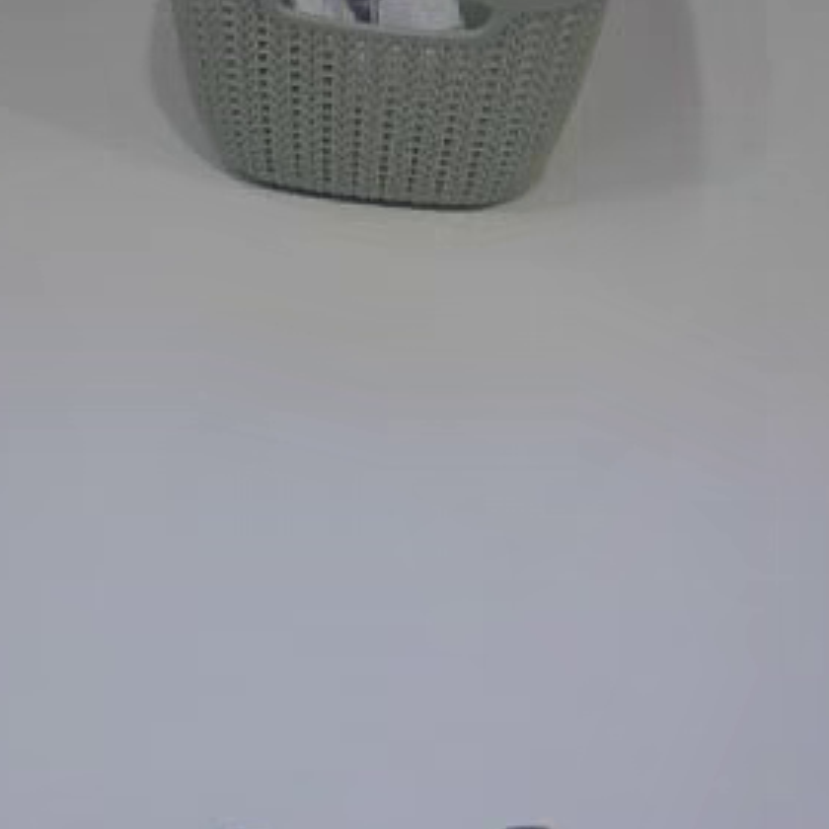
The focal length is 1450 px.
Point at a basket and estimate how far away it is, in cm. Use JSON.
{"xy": [318, 108], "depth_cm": 48.3}
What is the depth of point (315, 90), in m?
0.477
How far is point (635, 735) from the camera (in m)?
0.389
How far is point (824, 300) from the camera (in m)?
0.508
